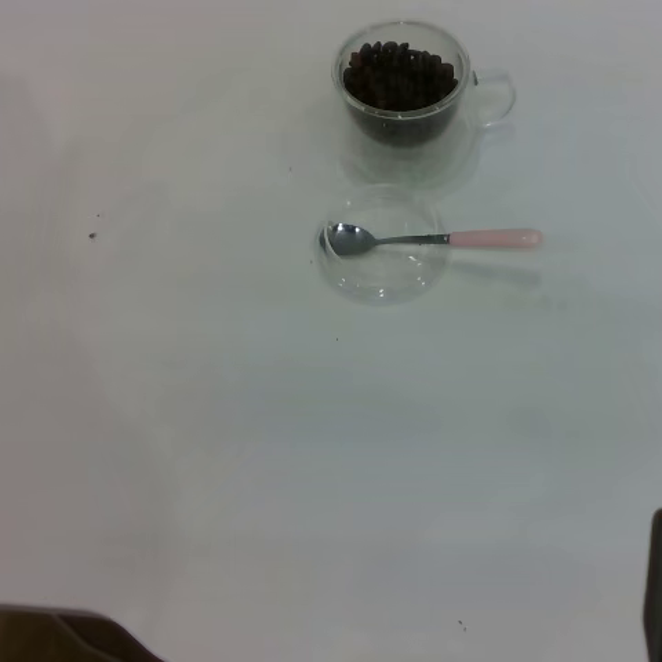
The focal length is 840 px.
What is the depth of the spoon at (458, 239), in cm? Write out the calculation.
Physical size ≈ 15.0 cm
Edges: (319, 239), (541, 239)
Size in pixels = 541 − 319 = 222 px
Depth = focal length × physical size ÷ size in pixels = 840 × 15.0 ÷ 222 = 56.8 cm
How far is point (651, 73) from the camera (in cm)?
63.7
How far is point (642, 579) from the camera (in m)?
0.455
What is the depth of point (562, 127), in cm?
61.3
